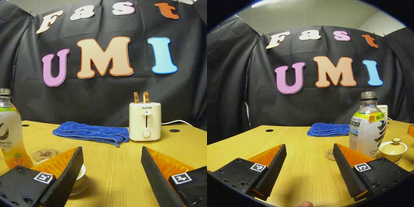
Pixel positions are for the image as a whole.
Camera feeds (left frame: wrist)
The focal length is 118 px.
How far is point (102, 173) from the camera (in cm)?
22.1
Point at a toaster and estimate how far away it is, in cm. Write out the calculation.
Location: (145, 121)
Edge pixels: (128, 121), (161, 121)
Span in pixels = 161 - 128 = 33 px
True span ≈ 12.0 cm
Depth = focal length × true span / span in pixels = 118 × 12.0 / 33 = 42.9 cm
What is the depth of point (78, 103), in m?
0.773
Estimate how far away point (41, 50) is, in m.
0.848
